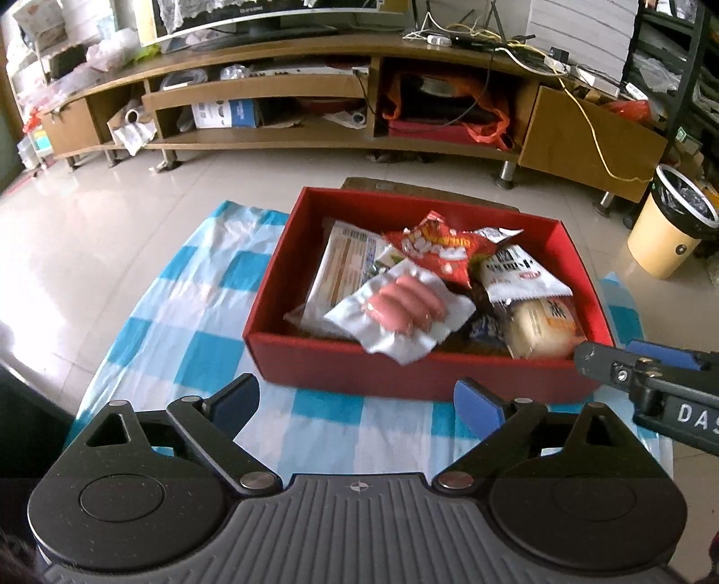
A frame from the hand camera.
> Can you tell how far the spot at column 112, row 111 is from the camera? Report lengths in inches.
35.8in.
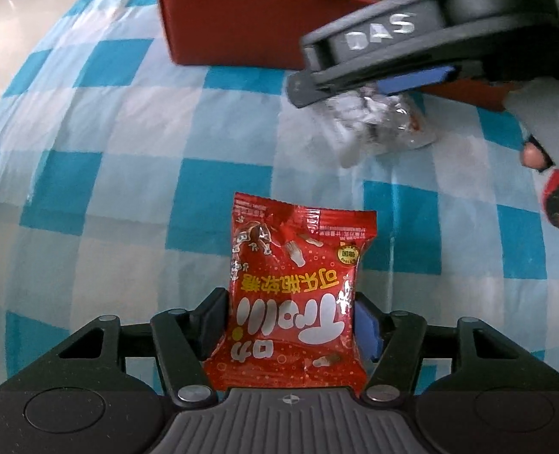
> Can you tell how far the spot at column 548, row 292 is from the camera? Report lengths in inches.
7.2in.
